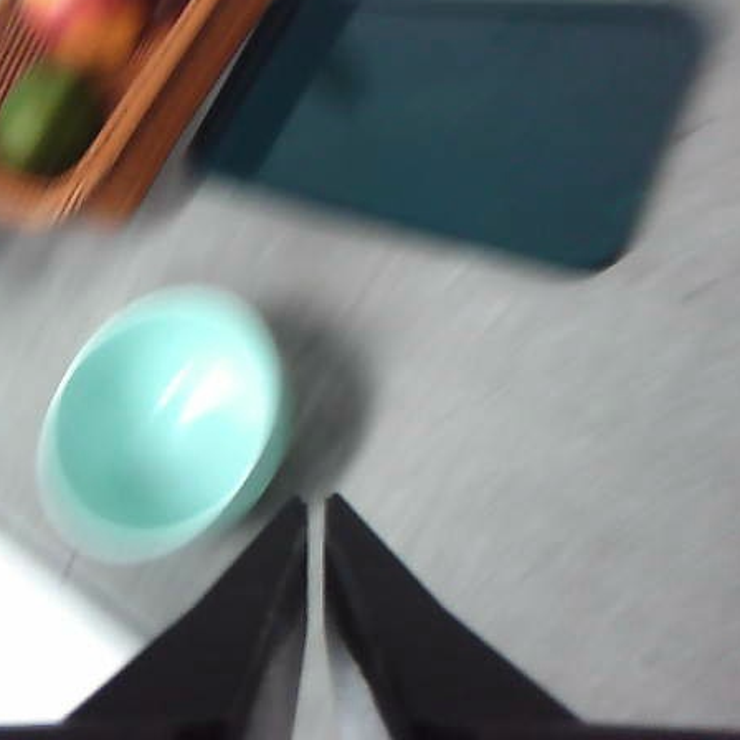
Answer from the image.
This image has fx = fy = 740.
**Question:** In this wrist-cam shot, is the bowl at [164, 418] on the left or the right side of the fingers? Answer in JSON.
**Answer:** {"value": "left"}

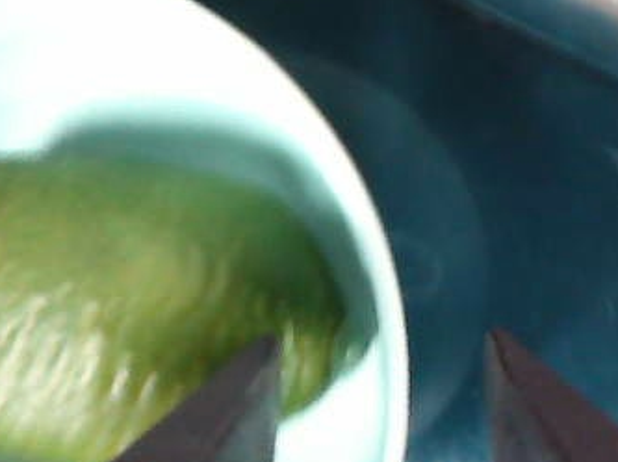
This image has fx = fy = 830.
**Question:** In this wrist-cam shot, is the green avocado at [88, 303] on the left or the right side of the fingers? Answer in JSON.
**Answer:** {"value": "left"}

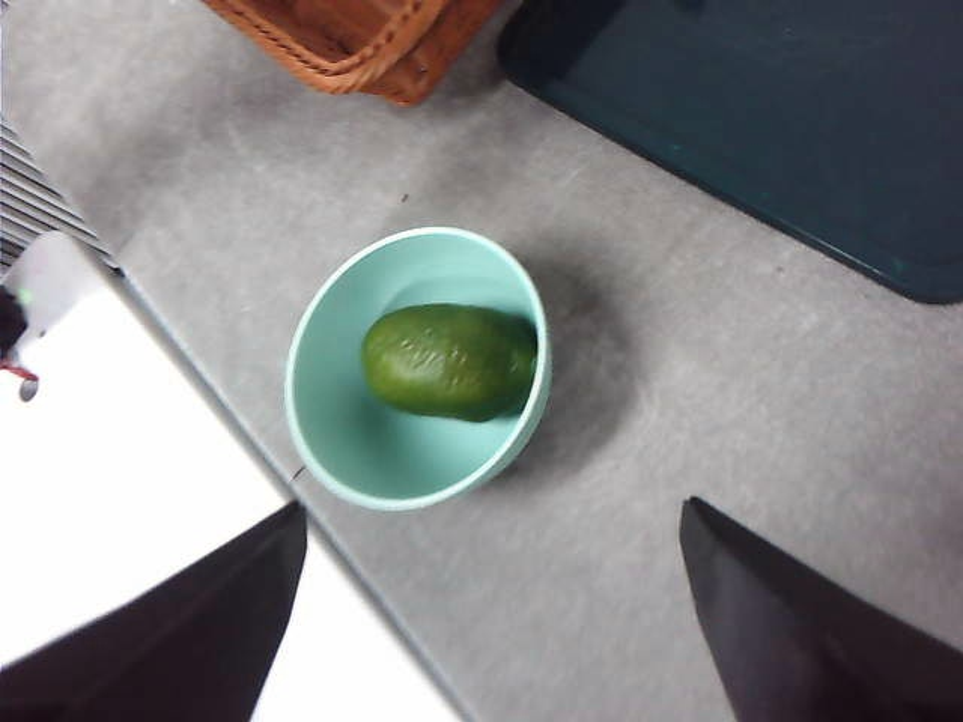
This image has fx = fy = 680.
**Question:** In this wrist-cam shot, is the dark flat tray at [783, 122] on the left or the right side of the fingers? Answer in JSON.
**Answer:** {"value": "right"}

